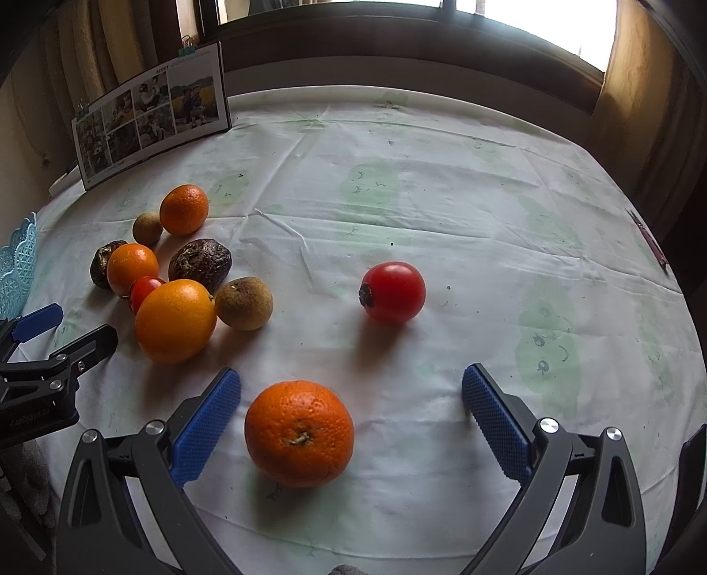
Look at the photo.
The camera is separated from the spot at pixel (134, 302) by 0.113 metres.
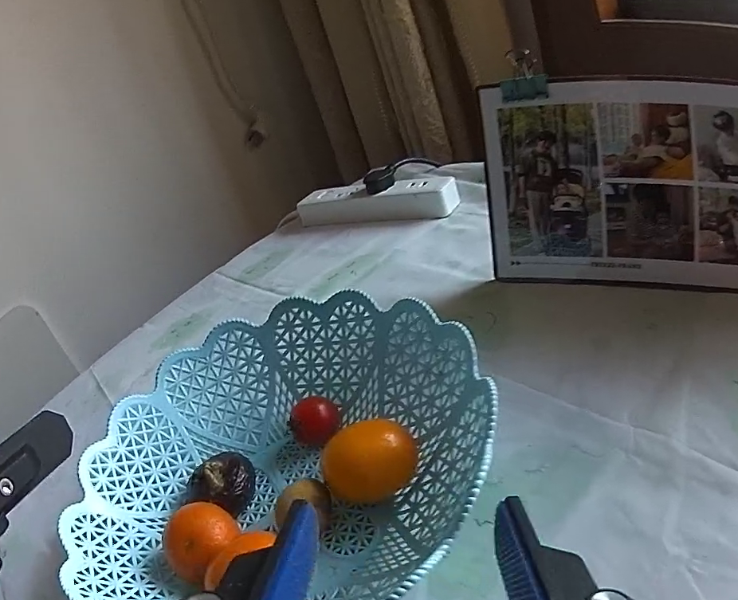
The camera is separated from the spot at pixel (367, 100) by 0.804 metres.
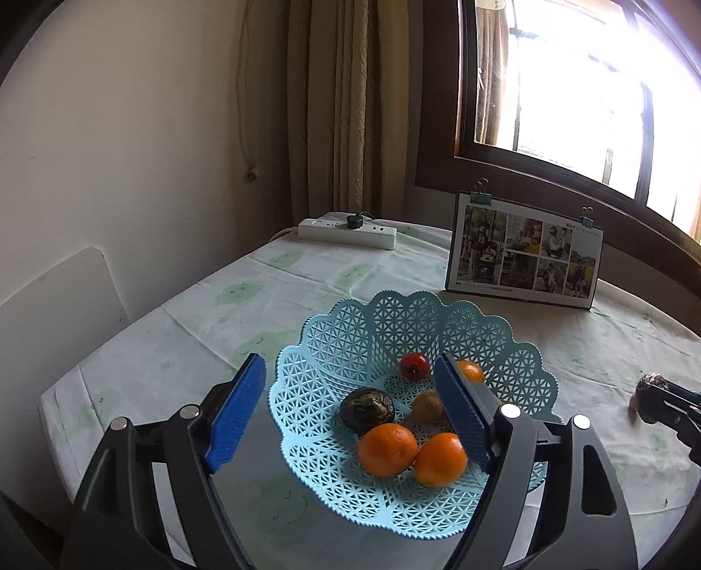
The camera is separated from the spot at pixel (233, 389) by 0.084 metres.
